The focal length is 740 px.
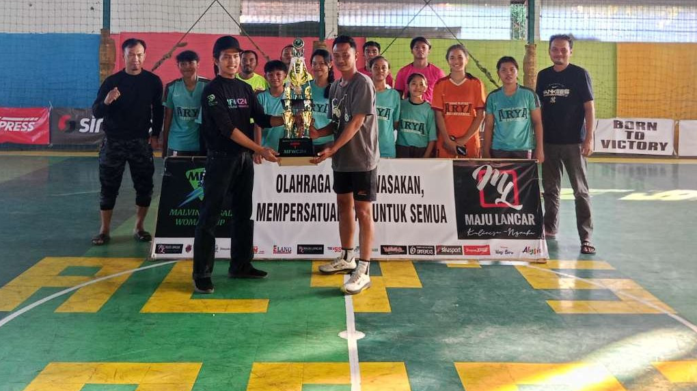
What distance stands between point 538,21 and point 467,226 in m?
15.0

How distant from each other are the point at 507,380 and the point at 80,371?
2.51m

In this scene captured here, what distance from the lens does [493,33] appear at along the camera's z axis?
20.6m

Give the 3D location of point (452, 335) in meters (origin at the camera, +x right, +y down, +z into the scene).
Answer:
(0.72, 0.96, 5.05)

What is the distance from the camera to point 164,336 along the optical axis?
4992 mm

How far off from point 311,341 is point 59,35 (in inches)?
658

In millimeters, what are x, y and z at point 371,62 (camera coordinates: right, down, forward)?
(257, -1495, 8259)

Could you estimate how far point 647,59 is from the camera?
785 inches

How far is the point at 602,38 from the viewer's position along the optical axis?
812 inches

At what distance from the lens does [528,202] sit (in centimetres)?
737

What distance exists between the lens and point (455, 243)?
7229 mm

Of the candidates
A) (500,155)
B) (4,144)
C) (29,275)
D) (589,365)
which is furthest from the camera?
(4,144)

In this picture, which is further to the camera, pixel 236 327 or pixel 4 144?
pixel 4 144

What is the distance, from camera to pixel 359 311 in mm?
5588

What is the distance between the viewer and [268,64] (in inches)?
295

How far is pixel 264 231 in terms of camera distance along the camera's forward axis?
722 cm

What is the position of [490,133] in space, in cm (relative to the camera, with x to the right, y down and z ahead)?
(153, -67, 788)

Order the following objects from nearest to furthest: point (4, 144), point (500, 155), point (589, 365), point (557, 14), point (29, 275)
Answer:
point (589, 365)
point (29, 275)
point (500, 155)
point (4, 144)
point (557, 14)

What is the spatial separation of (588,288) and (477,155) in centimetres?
217

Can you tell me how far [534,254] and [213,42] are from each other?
13.4 metres

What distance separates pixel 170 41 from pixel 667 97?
13.3 metres

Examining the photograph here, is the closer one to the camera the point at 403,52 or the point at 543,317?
the point at 543,317
